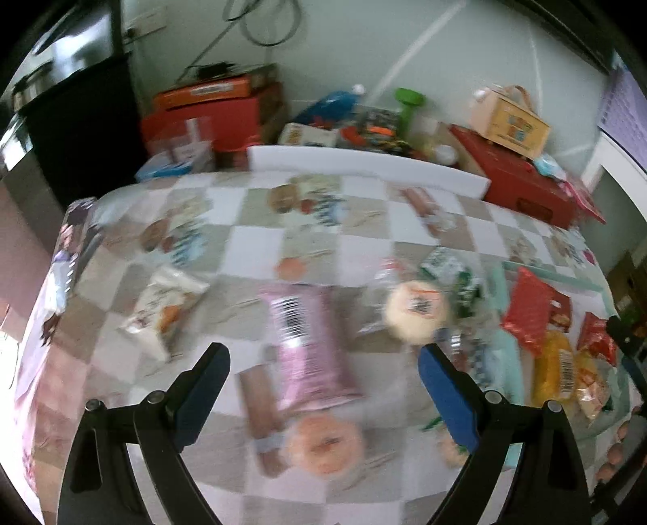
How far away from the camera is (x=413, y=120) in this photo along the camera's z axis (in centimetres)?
52.4

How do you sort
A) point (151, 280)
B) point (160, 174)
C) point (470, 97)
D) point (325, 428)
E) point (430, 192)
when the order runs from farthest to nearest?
1. point (470, 97)
2. point (160, 174)
3. point (430, 192)
4. point (151, 280)
5. point (325, 428)

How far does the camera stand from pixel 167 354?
0.185 meters

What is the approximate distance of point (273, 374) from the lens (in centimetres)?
18.9

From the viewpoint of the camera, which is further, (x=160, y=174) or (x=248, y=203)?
(x=160, y=174)

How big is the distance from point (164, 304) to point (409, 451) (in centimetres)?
24.7

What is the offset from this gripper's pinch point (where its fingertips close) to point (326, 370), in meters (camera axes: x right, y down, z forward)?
(0.003, 0.029, 0.033)

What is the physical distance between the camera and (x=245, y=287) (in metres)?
0.234

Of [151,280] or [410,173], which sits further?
[410,173]

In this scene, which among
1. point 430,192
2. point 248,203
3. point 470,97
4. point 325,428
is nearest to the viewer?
point 325,428

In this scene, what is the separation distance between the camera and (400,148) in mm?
468

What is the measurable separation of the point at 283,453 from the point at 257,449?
0.021 meters

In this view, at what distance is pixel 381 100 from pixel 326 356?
623mm

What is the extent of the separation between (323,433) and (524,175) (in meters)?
0.609

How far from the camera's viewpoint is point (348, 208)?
0.297 metres

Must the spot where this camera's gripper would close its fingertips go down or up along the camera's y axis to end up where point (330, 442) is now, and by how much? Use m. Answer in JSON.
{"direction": "down", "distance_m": 0.069}

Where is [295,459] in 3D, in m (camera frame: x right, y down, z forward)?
(-0.017, 0.113, 0.124)

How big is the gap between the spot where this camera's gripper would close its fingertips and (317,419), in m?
0.057

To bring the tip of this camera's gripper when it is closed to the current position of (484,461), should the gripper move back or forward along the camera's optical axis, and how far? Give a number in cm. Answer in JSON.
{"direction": "back", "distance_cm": 9.0}

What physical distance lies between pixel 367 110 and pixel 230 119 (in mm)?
326

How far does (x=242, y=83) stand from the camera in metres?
0.344

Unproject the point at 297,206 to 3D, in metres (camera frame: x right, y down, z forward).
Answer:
(-0.031, -0.087, 0.293)

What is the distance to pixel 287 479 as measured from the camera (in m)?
0.140

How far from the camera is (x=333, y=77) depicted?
46.6 cm

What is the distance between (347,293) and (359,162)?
0.723 ft

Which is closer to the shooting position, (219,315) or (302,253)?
(219,315)

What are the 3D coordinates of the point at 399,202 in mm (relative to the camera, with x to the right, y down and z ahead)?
(103, -101, 311)
